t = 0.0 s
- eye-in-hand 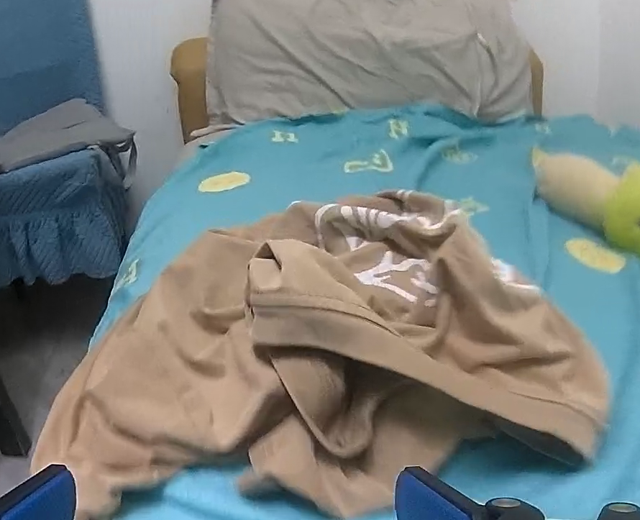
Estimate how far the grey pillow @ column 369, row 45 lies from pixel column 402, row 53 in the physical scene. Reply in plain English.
In the real scene, pixel column 402, row 53 and the grey pillow @ column 369, row 45 are separated by 0.065 meters, point to point.

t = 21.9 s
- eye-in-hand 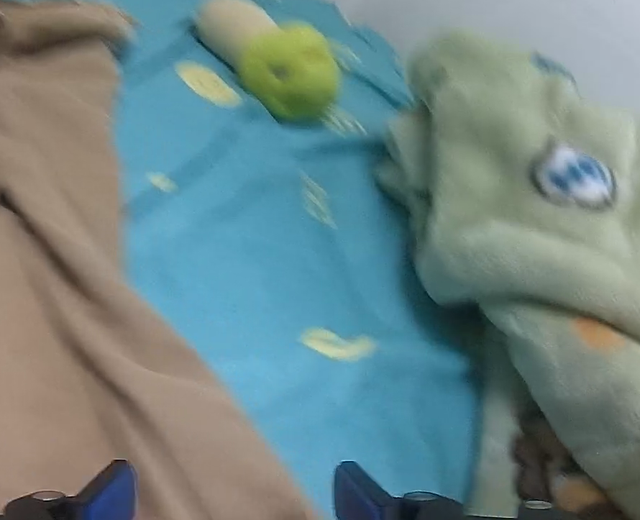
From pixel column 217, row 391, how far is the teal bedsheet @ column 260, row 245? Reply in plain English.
The distance of pixel column 217, row 391 from the teal bedsheet @ column 260, row 245 is about 0.181 meters.

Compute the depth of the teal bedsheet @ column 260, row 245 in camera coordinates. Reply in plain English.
From the viewpoint of this photo, the teal bedsheet @ column 260, row 245 is 0.369 meters away.

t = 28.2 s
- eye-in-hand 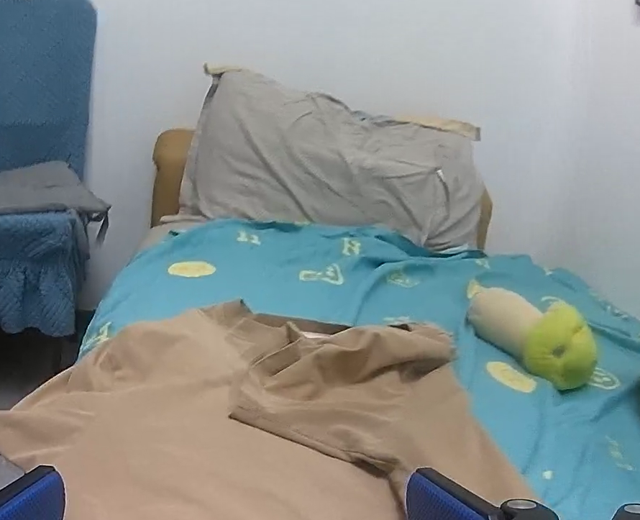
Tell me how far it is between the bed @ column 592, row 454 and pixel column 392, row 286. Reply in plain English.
A straight line from the bed @ column 592, row 454 to pixel column 392, row 286 would be 0.440 meters long.

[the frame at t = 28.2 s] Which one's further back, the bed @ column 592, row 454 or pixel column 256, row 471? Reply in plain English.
Between the bed @ column 592, row 454 and pixel column 256, row 471, the object deeper in the scene is the bed @ column 592, row 454.

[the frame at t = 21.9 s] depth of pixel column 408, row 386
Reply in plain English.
From where the picture was taken, pixel column 408, row 386 is about 0.343 meters away.

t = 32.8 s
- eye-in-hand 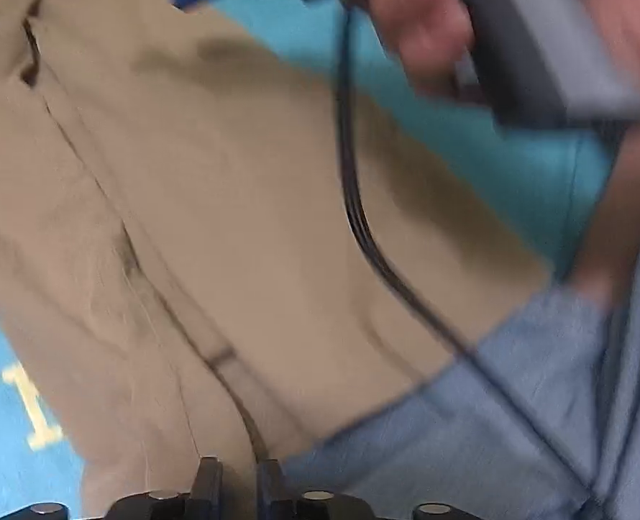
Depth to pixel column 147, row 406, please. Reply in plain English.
Looking through the camera, pixel column 147, row 406 is about 0.196 meters away.

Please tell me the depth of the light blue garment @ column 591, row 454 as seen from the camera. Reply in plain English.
In this image, the depth of the light blue garment @ column 591, row 454 is roughly 0.211 meters.

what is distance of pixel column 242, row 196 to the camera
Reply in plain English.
The distance from the camera to pixel column 242, row 196 is 0.262 meters.

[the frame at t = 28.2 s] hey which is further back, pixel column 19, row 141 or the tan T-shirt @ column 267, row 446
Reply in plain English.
Between pixel column 19, row 141 and the tan T-shirt @ column 267, row 446, the more distant from the lens is pixel column 19, row 141.

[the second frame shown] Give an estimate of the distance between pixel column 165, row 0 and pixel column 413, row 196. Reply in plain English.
distance from pixel column 165, row 0 to pixel column 413, row 196 is roughly 0.435 meters

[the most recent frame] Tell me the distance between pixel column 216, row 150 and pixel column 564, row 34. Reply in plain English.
Pixel column 564, row 34 lies at a distance from pixel column 216, row 150 of about 0.191 meters.

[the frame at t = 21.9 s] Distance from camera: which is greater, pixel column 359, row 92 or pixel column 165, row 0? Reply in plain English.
Between pixel column 359, row 92 and pixel column 165, row 0, the one lying at greater depth is pixel column 359, row 92.

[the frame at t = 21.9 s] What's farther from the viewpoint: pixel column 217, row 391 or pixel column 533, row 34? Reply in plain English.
Of pixel column 217, row 391 and pixel column 533, row 34, the one sitting further away is pixel column 533, row 34.

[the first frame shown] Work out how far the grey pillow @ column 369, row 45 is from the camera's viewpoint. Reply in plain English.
The camera is separated from the grey pillow @ column 369, row 45 by 0.988 meters.

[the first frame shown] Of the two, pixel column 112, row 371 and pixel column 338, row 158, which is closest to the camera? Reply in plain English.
Out of pixel column 112, row 371 and pixel column 338, row 158, closest to the camera is pixel column 112, row 371.

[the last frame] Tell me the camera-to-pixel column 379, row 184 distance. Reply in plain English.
The distance between the lens and pixel column 379, row 184 is 0.273 meters.

